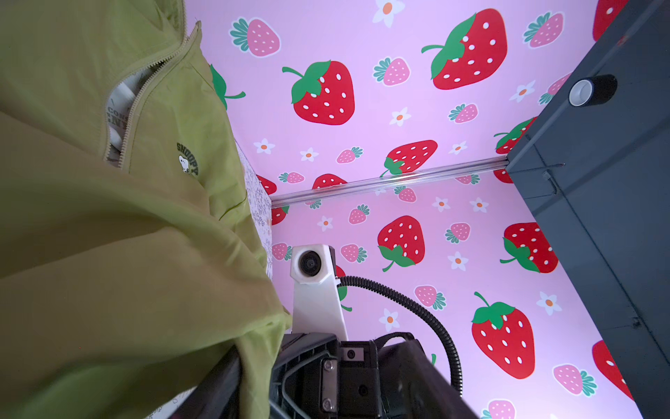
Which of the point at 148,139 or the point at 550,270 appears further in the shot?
the point at 550,270

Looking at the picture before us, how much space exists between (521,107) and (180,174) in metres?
0.927

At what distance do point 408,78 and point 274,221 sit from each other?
626mm

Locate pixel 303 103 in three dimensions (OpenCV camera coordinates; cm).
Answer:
(-5.7, -28.1, 60.6)

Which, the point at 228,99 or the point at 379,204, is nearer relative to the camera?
the point at 228,99

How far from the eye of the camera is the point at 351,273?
0.800 meters

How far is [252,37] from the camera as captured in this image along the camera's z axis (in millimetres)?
467

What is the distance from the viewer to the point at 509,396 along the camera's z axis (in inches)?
24.26

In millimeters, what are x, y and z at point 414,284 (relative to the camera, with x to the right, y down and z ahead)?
(290, 197, 761)

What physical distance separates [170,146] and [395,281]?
69.4cm

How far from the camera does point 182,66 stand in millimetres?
325

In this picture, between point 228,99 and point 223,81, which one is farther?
point 228,99

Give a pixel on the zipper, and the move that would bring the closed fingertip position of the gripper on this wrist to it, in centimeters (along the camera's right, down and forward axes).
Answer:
(145, 86), offset (-22.4, -20.7, 19.8)

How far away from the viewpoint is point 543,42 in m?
0.557

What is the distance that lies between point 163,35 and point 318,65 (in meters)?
0.332

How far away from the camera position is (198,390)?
62mm

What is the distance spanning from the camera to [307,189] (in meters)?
0.924

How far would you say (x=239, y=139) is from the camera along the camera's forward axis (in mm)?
669
